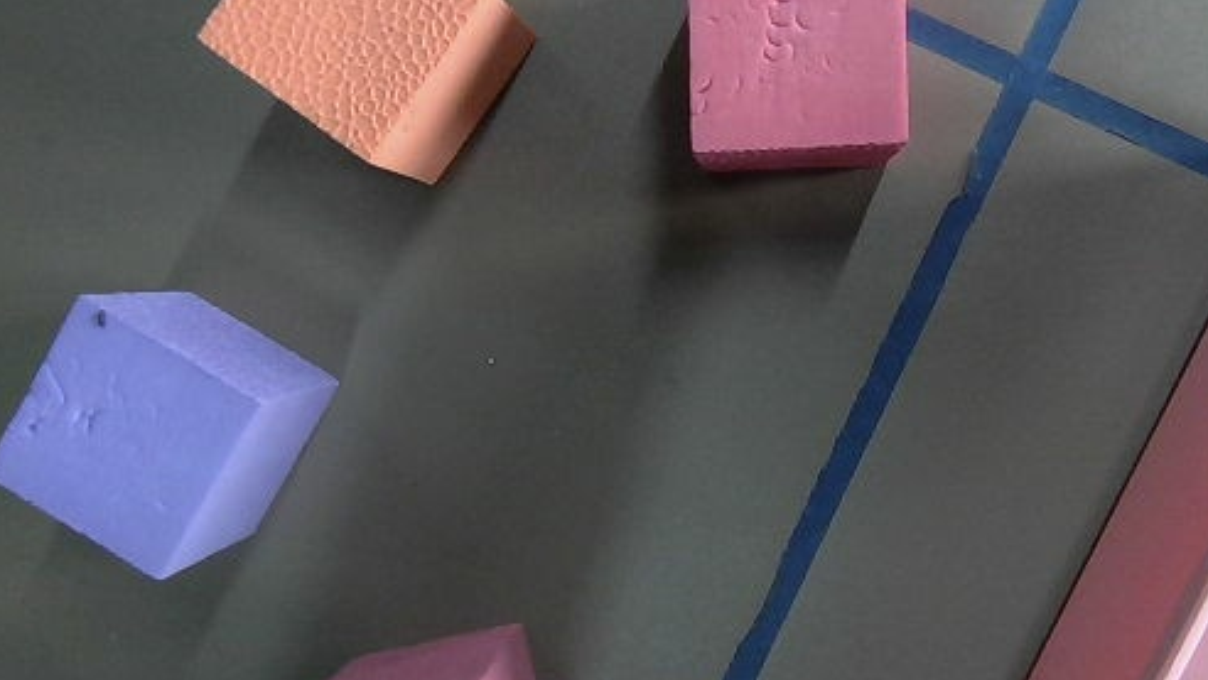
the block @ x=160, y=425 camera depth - 32 cm
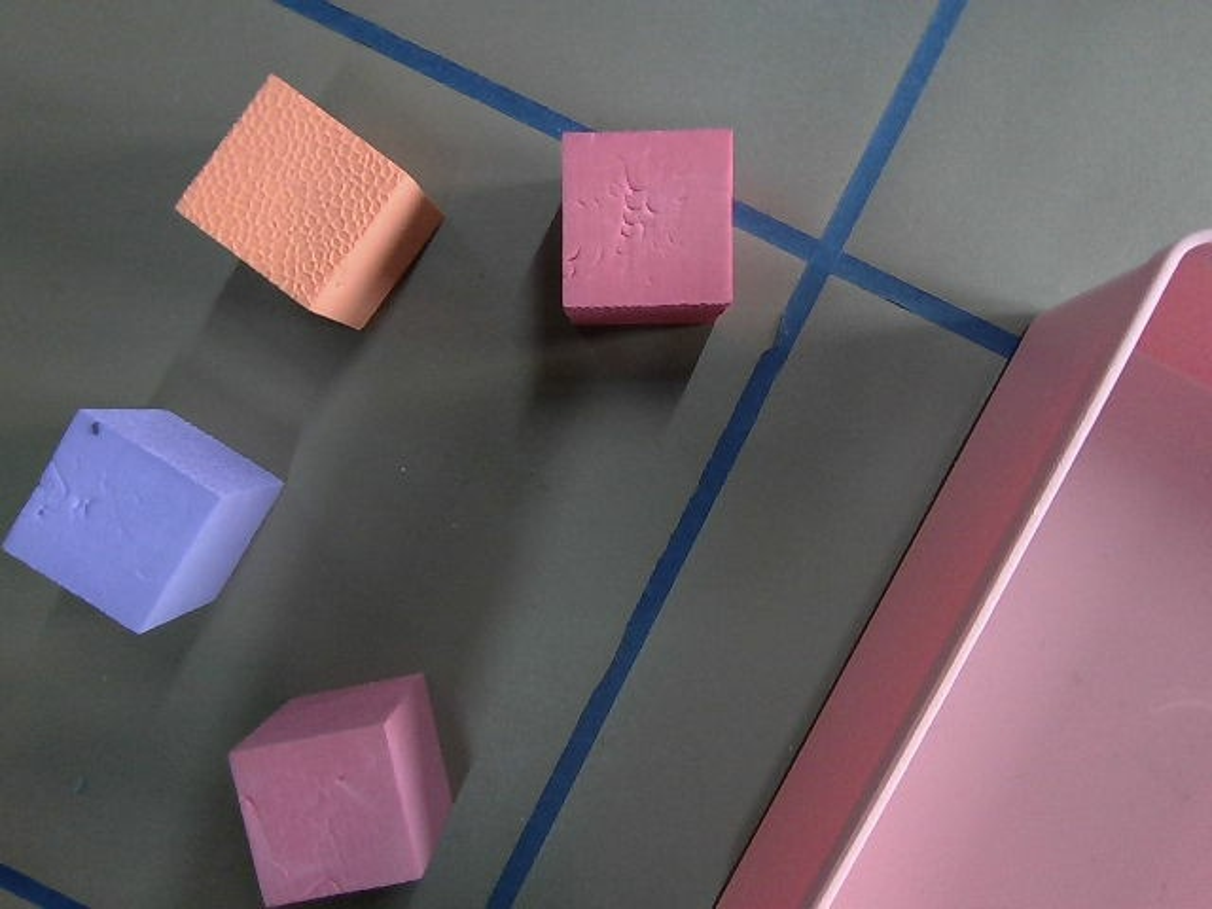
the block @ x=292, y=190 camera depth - 31 cm
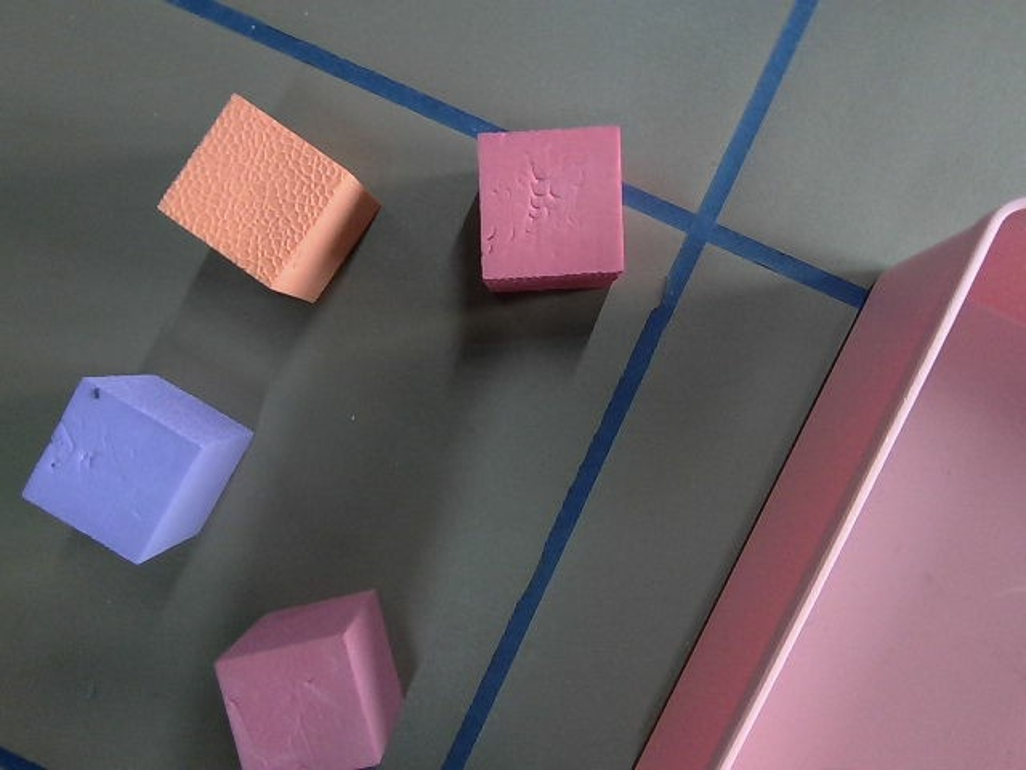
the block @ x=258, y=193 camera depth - 31 cm
